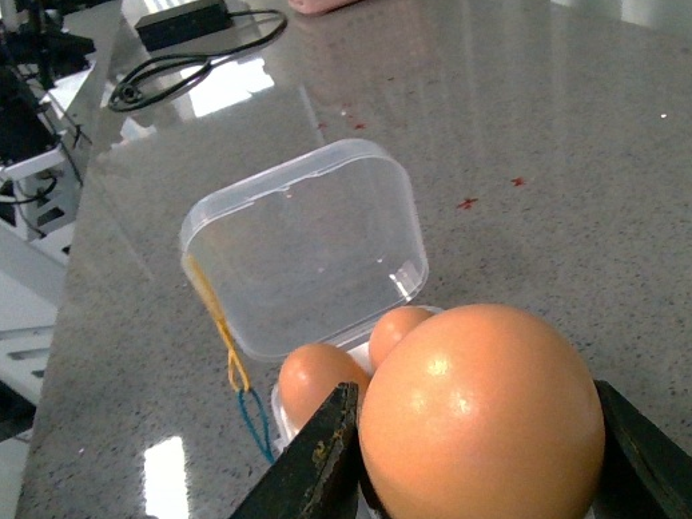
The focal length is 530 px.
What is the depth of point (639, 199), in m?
0.372
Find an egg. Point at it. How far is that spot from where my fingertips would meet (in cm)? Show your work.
Where the fingertips would meet: pixel (459, 400), depth ≈ 10.0 cm
Egg: pixel (480, 428), depth ≈ 7.4 cm
Ahead = object depth − fingertip depth = 7.4 − 10.0 = -2.6 cm
Right of the fingertips ≈ 0.1 cm
Down from the fingertips ≈ -0.2 cm
Distance = √(ahead² + right² + down²) = √((-2.6)² + 0.1² + (-0.2)²) = 2.6 cm
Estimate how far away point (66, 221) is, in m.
1.137
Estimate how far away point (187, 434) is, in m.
0.302
